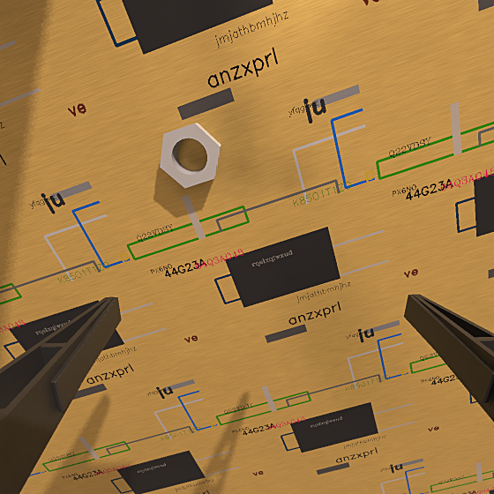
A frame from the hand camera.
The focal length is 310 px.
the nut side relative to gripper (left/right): left
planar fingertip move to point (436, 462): right: 7.5 inches, down: 10.0 inches
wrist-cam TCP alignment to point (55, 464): left: 7.4 inches, down: 9.3 inches
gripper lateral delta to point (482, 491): right: 9.9 inches
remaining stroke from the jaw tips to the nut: 3.5 inches
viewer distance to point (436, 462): 12.4 inches
